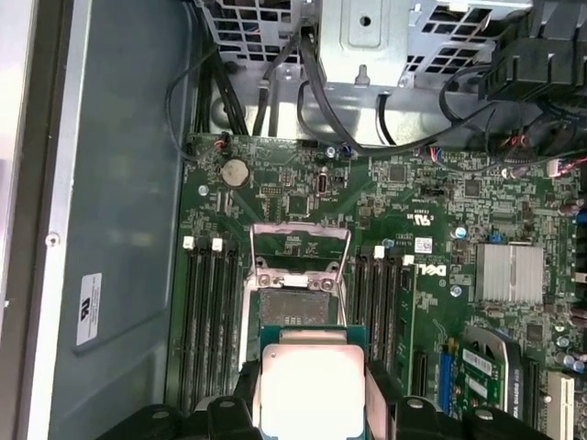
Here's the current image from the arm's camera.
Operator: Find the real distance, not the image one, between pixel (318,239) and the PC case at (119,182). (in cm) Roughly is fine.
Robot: 15 centimeters.
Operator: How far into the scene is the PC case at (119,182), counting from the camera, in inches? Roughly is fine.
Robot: 7 inches.
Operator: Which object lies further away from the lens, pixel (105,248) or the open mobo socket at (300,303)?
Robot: The open mobo socket at (300,303).
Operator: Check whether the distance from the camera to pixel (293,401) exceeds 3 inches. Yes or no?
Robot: Yes.
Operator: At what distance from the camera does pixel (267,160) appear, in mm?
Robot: 279 millimeters.
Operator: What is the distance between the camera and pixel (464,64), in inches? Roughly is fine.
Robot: 11 inches.
